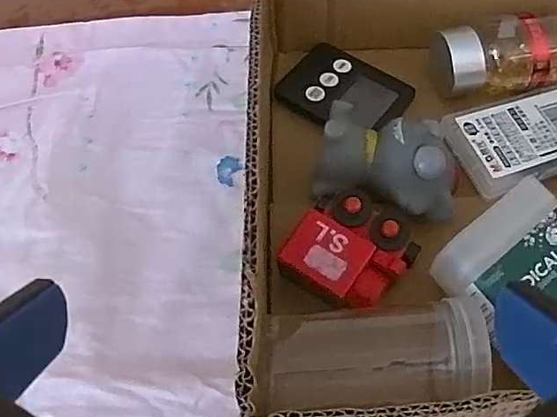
> Would you mind estimating how wide the red toy at (349, 248) is?
~2.0 inches
> Could you estimate how far the cardboard box at (384, 17) is from the camera?
~15.1 inches
> Quick one: depth of the grey rubber toy at (403, 164)?
~11.8 inches
